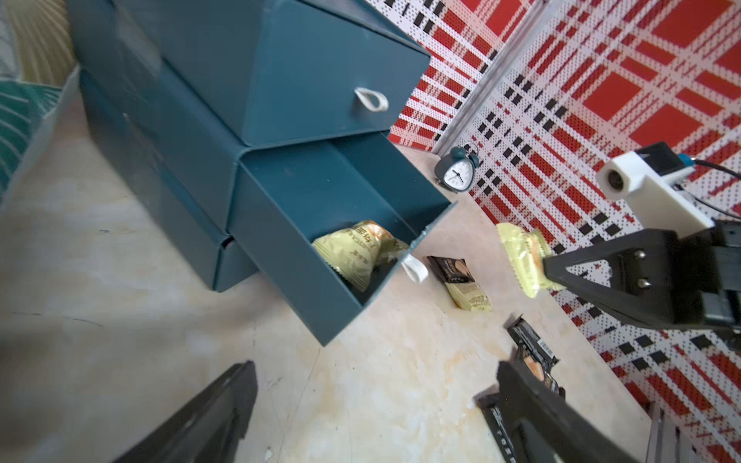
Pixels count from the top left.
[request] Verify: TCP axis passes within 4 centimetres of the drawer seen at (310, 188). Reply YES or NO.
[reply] NO
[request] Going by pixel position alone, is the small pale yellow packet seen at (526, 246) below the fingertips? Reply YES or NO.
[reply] NO
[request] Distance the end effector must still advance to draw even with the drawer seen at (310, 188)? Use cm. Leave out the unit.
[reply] 19.3
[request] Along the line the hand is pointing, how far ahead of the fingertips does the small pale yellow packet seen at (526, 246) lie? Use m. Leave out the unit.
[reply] 0.106
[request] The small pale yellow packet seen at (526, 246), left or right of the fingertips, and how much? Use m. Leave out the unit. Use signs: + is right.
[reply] 0.114
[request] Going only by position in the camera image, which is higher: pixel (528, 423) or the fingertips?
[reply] the fingertips
